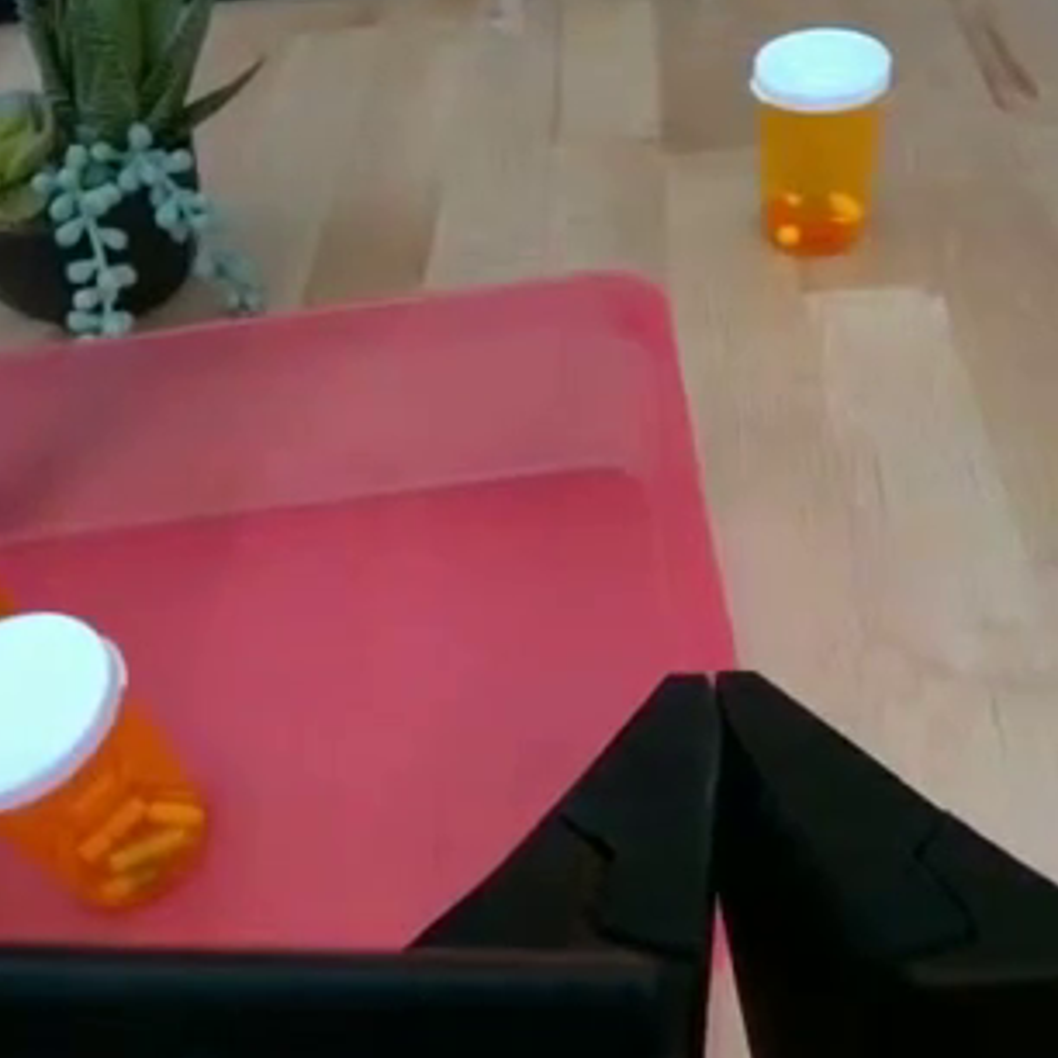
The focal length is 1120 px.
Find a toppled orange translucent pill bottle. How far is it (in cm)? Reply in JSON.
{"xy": [32, 748], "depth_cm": 22.8}
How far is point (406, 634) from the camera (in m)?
0.319
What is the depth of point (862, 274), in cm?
40.1
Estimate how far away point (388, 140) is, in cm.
49.8
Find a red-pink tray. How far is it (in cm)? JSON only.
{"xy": [354, 503], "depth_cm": 35.4}
